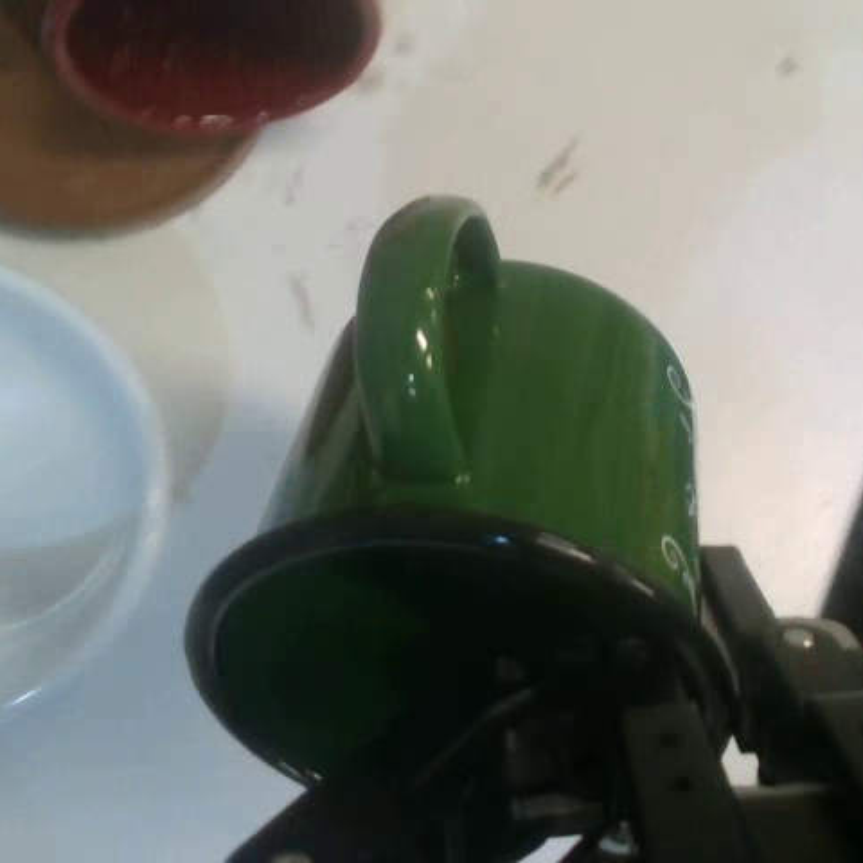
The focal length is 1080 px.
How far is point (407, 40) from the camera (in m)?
0.42
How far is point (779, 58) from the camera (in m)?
0.43
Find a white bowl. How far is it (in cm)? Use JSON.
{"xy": [38, 439], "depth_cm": 39.1}
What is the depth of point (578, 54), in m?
0.43
